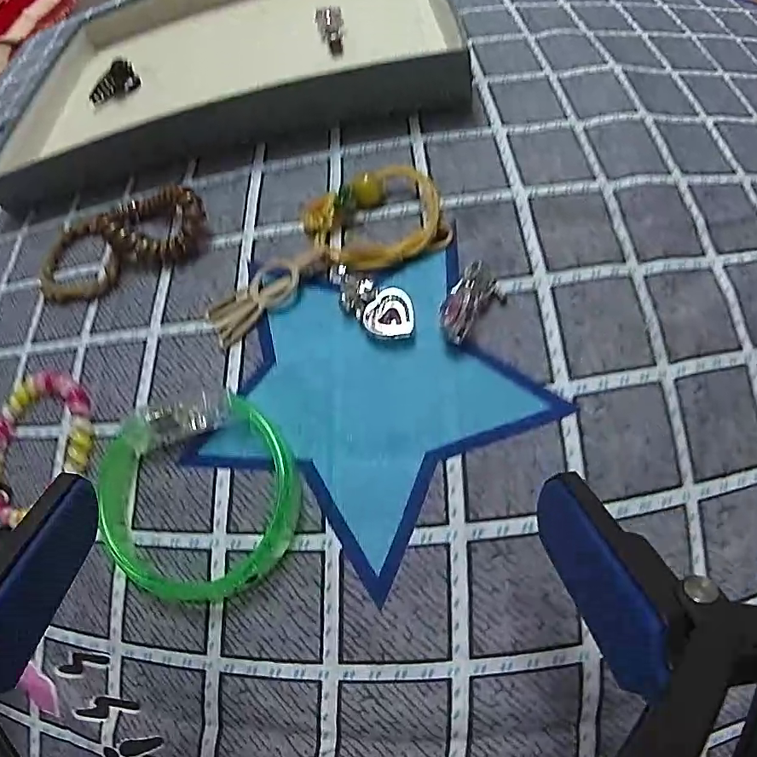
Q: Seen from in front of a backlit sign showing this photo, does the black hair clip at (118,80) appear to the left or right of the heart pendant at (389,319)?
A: Left
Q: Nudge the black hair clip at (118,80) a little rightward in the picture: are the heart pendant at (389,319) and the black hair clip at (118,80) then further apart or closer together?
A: Closer together
